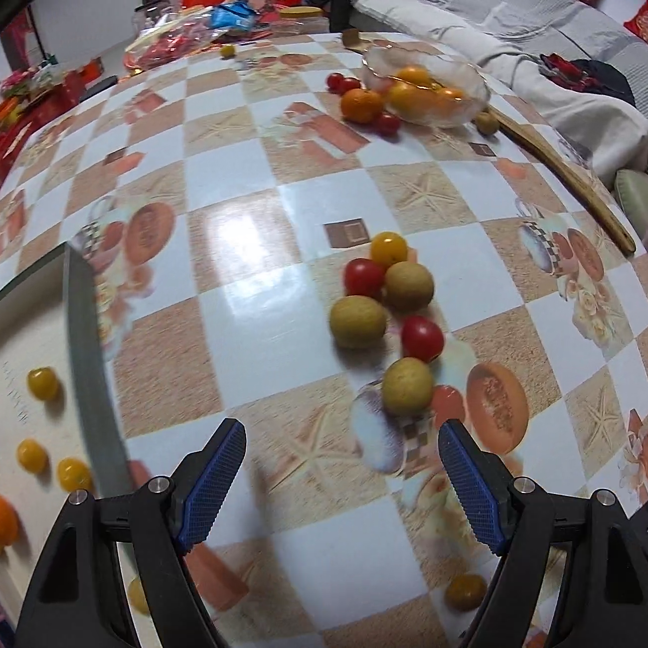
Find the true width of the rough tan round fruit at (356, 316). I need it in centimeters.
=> ~3cm
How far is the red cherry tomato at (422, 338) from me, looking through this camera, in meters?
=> ~0.14m
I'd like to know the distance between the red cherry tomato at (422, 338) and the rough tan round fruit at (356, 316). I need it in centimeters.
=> ~3cm
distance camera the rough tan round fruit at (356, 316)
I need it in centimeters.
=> ~14cm
